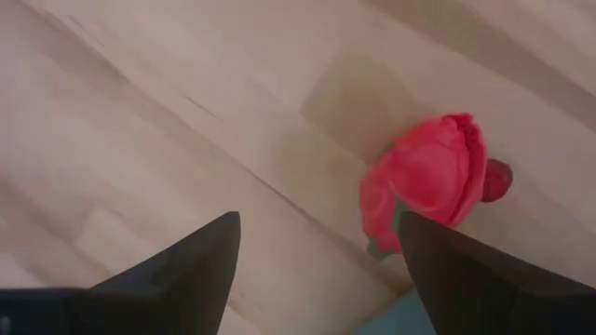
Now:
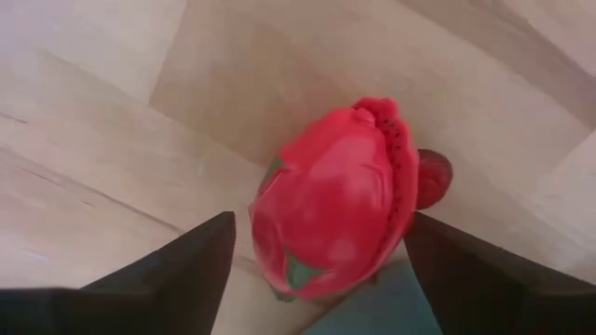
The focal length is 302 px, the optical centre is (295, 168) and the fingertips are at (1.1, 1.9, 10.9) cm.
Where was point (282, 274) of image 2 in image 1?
[389, 219]
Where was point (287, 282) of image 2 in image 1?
[390, 227]
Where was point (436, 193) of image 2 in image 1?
[499, 188]
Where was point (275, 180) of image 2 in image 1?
[389, 155]
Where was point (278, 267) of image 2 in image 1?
[386, 213]
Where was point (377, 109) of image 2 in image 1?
[459, 119]
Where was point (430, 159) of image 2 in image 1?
[495, 163]
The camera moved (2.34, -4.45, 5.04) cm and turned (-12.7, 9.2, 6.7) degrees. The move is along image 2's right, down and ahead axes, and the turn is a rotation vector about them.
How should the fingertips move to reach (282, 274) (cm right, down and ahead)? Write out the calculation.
Match in image 1: (389, 219)
Lens distortion: small
With the camera's turn undone = (389, 219) rotated by (12.7, -9.2, -6.7) degrees = (338, 143)
Parallax in y = 143 - 274 = -131 px
Pixels from centre = 143 - 168 = -25 px
Depth = (focal length · move down - pixels from centre · move ahead) / parallax = (302 · (-4.45) - (-25) · 5.04) / (-131) = (-1343.9 - (-126)) / (-131) = -1217.9 / (-131) = 9.3 cm
Right of the camera = (x - centre x) · depth / focal length = (282 - 295) · 9.3 / 302 = -0.4 cm
Down from the camera = (y - centre y) · depth / focal length = (274 - 168) · 9.3 / 302 = 3.3 cm
Offset = (right, down, depth) - fingertips = (-0.4, 3.3, 9.3) - (1.1, 1.9, 10.9) = (-1.5, 1.4, -1.6) cm
Would closing now pinch that exact spot? yes
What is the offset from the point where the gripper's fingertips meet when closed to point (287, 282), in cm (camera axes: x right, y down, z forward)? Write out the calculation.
Match in image 1: (390, 227)
Lens distortion: small
With the camera's turn undone = (390, 227) rotated by (12.7, -9.2, -6.7) degrees = (340, 150)
Parallax in y = 150 - 282 = -132 px
Pixels from centre = 150 - 168 = -18 px
Depth = (focal length · move down - pixels from centre · move ahead) / parallax = (302 · (-4.45) - (-18) · 5.04) / (-132) = (-1343.9 - (-90.72)) / (-132) = -1253.18 / (-132) = 9.5 cm
Right of the camera = (x - centre x) · depth / focal length = (287 - 295) · 9.5 / 302 = -0.3 cm
Down from the camera = (y - centre y) · depth / focal length = (282 - 168) · 9.5 / 302 = 3.6 cm
Offset = (right, down, depth) - fingertips = (-0.3, 3.6, 9.5) - (1.1, 1.9, 10.9) = (-1.4, 1.7, -1.4) cm
Would closing now pinch that exact spot? maybe
